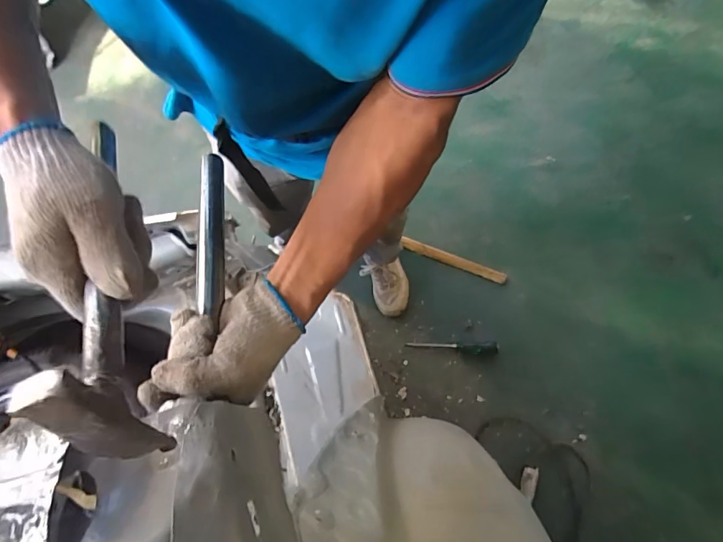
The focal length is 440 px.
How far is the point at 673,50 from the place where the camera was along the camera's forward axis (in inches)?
63.80

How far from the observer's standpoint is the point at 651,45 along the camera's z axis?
1.586 metres

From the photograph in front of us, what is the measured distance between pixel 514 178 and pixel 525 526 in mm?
1137

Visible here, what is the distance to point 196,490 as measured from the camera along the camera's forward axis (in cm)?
28.0

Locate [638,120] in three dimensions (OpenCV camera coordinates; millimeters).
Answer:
(919, -502, 1478)

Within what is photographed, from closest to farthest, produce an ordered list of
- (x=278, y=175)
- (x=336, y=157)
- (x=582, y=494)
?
1. (x=336, y=157)
2. (x=278, y=175)
3. (x=582, y=494)

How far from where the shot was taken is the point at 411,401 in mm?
1286

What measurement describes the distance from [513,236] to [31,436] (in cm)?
131.9

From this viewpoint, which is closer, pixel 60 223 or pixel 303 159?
pixel 60 223

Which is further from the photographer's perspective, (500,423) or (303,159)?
(500,423)

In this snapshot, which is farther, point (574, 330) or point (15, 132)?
point (574, 330)

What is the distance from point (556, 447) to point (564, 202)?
752 mm

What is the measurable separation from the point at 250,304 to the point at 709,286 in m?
1.487

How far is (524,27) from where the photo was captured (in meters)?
0.327

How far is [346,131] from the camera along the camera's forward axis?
41.9cm

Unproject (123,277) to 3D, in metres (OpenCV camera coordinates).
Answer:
(-0.145, 0.004, 0.270)

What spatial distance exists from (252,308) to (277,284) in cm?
3.1

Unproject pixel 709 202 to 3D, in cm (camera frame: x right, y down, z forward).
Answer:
(115.2, -22.7, 147.3)

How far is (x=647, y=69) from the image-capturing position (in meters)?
1.569

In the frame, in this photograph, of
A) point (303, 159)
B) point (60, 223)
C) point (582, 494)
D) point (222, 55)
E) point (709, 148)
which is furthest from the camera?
point (709, 148)

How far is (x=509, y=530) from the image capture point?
543mm

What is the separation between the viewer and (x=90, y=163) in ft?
0.958

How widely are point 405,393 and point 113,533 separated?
42.65 inches
